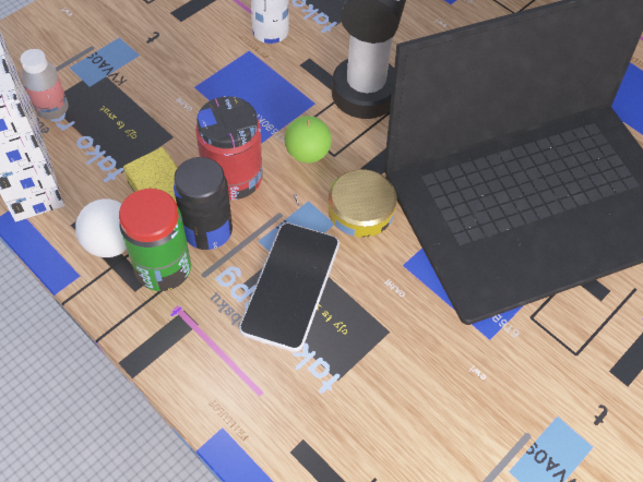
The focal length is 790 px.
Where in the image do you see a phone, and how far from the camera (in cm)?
[289, 287], 93.6 cm

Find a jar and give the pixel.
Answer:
[231, 142]

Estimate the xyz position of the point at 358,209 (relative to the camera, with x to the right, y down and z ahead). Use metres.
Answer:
(0.045, -0.038, 0.964)

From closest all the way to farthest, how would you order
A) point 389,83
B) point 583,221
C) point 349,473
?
point 349,473, point 583,221, point 389,83

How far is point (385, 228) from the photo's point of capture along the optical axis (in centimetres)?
98.6

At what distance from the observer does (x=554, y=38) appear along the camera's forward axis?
93.7 cm

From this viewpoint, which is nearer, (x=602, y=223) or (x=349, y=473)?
(x=349, y=473)

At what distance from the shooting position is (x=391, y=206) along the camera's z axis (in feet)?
3.178

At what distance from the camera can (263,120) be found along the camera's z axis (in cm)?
107.6

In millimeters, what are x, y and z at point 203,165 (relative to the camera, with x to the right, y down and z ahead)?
(-133, -86, 889)

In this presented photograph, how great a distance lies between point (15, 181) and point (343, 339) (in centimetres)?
42.3

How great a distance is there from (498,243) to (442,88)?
7.98 inches

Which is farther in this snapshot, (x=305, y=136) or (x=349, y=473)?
(x=305, y=136)

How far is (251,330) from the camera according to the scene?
0.905 metres

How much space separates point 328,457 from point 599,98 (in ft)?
1.998

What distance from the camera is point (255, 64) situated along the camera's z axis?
112.8cm

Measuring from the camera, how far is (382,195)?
0.976 meters

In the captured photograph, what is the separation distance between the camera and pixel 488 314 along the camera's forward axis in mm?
924

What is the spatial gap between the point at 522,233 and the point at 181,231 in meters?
0.420
